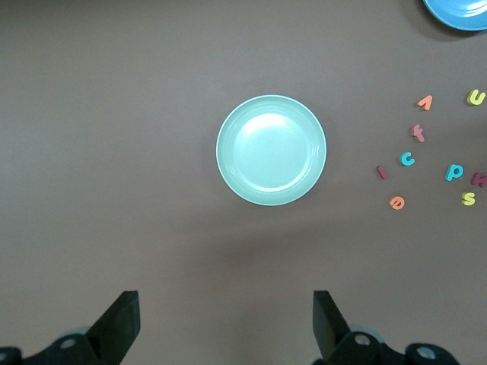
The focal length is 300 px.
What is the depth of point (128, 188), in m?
0.568
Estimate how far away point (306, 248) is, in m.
0.578
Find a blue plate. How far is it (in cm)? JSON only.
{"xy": [271, 142], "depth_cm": 54.3}
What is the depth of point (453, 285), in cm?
58.3
